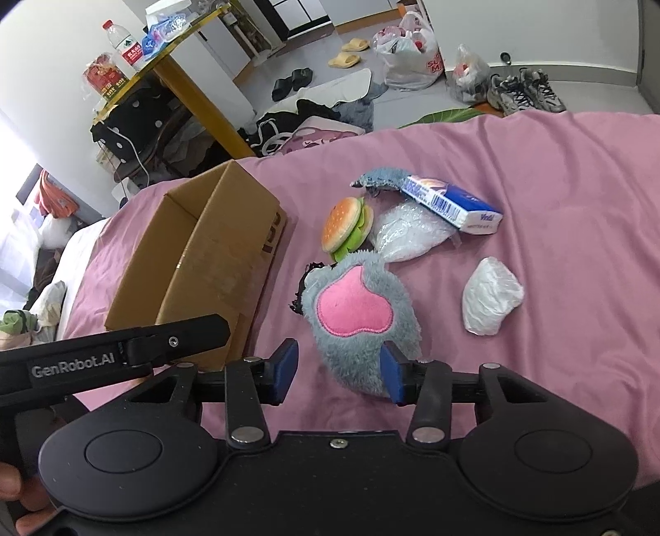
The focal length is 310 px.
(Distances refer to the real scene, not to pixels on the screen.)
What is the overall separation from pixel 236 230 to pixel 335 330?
0.493 feet

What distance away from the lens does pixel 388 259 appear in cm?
24.9

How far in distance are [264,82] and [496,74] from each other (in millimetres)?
1712

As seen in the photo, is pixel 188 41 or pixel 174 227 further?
pixel 188 41

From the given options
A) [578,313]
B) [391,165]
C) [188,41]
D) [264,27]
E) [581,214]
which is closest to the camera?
[578,313]

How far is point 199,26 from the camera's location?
0.505 metres

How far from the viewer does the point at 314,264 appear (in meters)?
0.288

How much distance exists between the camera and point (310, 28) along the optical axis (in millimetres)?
2193

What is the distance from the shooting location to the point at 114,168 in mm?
1178

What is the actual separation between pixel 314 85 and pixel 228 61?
1202 mm

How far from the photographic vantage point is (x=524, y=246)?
0.204 meters

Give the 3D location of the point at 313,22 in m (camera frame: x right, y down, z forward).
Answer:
(-0.232, -2.309, 2.139)

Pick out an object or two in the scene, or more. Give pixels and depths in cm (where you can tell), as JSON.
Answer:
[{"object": "grey-blue rag", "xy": [379, 177], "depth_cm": 26.4}, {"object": "blue tissue pack", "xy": [453, 204], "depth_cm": 20.5}, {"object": "clear plastic bag", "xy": [406, 235]}]

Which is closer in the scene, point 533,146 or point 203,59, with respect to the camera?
point 533,146

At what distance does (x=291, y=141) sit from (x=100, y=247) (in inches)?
29.62

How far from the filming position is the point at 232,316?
263mm

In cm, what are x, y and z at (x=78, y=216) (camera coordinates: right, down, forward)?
(-194.1, -42.0, 166.2)

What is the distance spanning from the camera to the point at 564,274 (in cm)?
17.9
